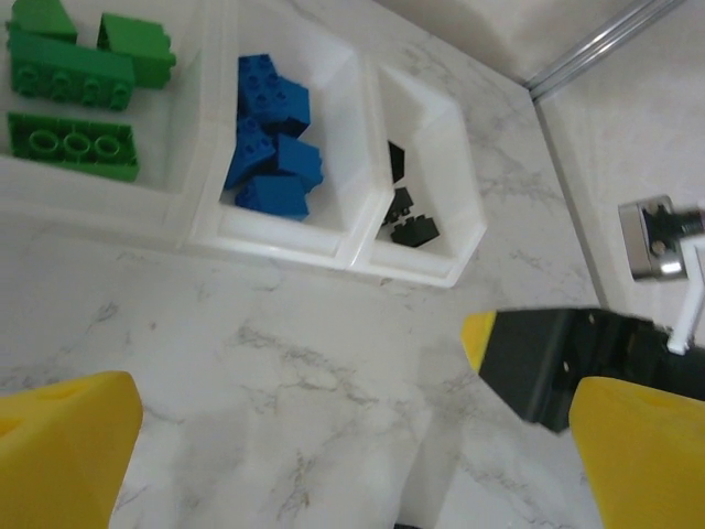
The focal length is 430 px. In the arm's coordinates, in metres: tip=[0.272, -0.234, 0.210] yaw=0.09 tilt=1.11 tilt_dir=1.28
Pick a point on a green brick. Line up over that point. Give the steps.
Green brick: at (62, 72)
Where the gripper would land: (142, 443)
Gap right in the image ≈ -0.096 m
Gap up in the image ≈ 0.196 m
Image right, in the arm's axes = (cos(yaw), sin(yaw)) = (cos(0.09), sin(0.09)) = (0.996, 0.090)
Image up, in the arm's axes = (-sin(yaw), cos(yaw)) = (-0.090, 0.996)
Move = gap right × image right + gap up × image up = -0.096 × (0.996, 0.090) + 0.196 × (-0.090, 0.996) = (-0.113, 0.187) m
Target = tip + move = (0.272, -0.234) + (-0.113, 0.187) = (0.159, -0.047) m
Length of the move = √((-0.113)² + 0.187²) = 0.218 m
Lined up before the move (within 0.02 m)? 0.218 ≥ 0.02, so no
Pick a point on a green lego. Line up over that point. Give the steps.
Green lego: at (143, 41)
Where the gripper would land: (142, 443)
Gap right in the image ≈ -0.062 m
Gap up in the image ≈ 0.247 m
Image right, in the arm's axes = (cos(yaw), sin(yaw)) = (cos(0.09), sin(0.09)) = (0.996, 0.090)
Image up, in the arm's axes = (-sin(yaw), cos(yaw)) = (-0.090, 0.996)
Move = gap right × image right + gap up × image up = -0.062 × (0.996, 0.090) + 0.247 × (-0.090, 0.996) = (-0.084, 0.240) m
Target = tip + move = (0.272, -0.234) + (-0.084, 0.240) = (0.188, 0.006) m
Length of the move = √((-0.084)² + 0.240²) = 0.254 m
Lined up before the move (within 0.02 m)? 0.254 ≥ 0.02, so no
